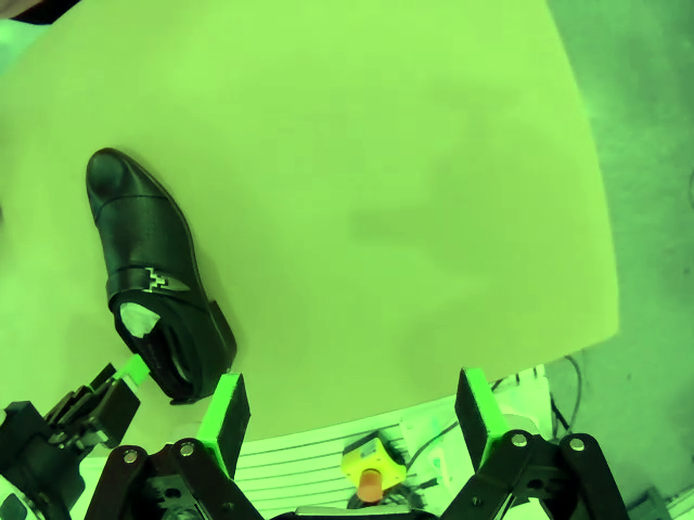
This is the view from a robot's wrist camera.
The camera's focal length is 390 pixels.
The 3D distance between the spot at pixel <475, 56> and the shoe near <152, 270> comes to 0.360 metres.
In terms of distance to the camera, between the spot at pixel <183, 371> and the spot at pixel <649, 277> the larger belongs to the spot at pixel <649, 277>.
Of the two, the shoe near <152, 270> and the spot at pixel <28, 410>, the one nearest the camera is the spot at pixel <28, 410>.
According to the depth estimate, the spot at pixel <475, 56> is 0.322 metres from the camera.
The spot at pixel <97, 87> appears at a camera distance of 0.348 metres.
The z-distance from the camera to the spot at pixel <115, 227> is 0.339 metres.
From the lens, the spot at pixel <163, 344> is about 0.335 metres away.
